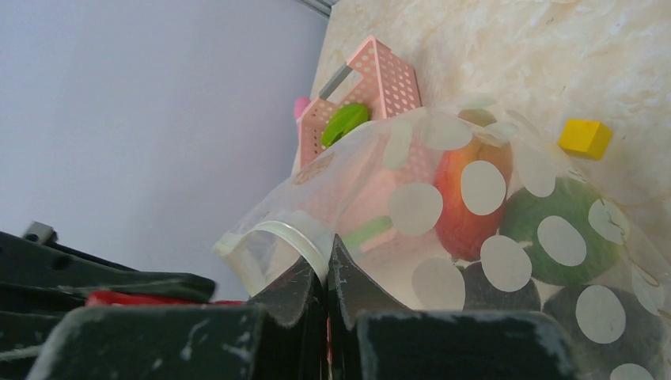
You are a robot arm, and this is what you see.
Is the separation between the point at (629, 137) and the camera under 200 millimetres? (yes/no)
no
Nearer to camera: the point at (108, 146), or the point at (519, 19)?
the point at (519, 19)
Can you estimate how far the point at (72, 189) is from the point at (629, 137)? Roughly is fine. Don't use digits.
eight hundred seven millimetres
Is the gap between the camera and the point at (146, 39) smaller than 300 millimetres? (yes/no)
no
